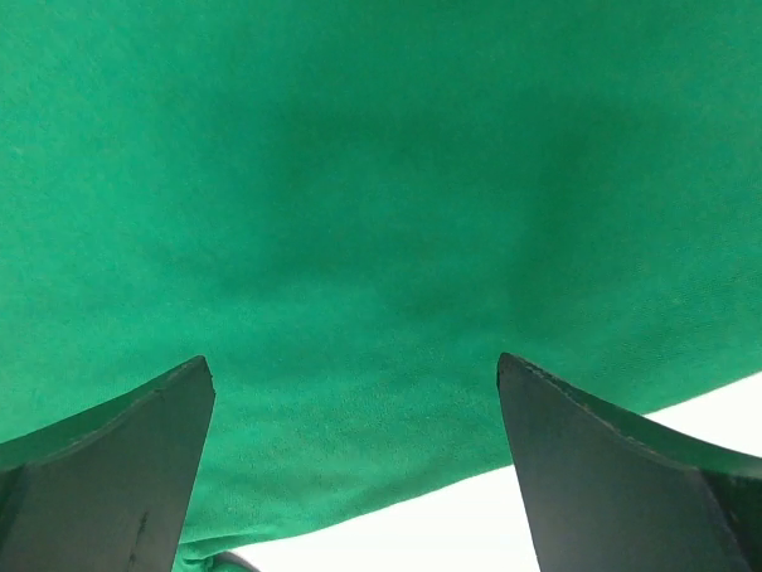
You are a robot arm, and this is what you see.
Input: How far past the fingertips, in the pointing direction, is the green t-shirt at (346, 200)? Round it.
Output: Still 0.05m.
